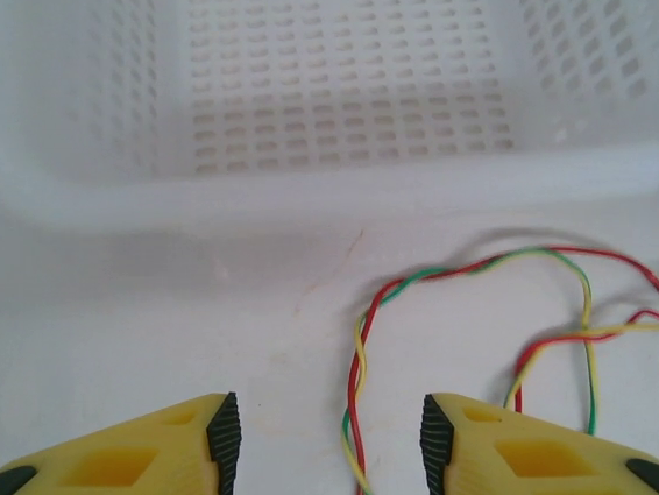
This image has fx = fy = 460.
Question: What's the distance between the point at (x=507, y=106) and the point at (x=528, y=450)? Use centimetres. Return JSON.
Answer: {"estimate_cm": 22}

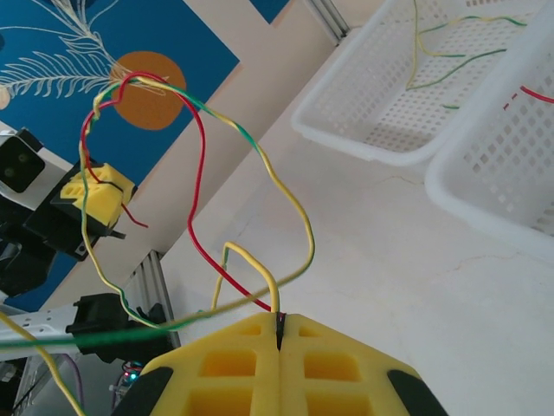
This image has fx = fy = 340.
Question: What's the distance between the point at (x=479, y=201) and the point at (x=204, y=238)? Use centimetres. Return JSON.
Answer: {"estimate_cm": 54}

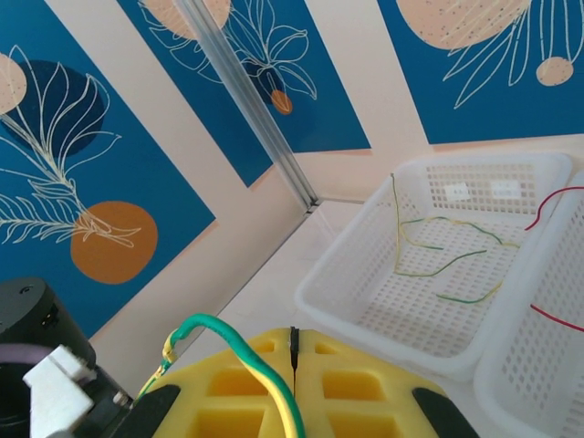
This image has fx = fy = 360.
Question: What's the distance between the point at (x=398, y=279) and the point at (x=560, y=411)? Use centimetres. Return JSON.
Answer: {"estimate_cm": 26}

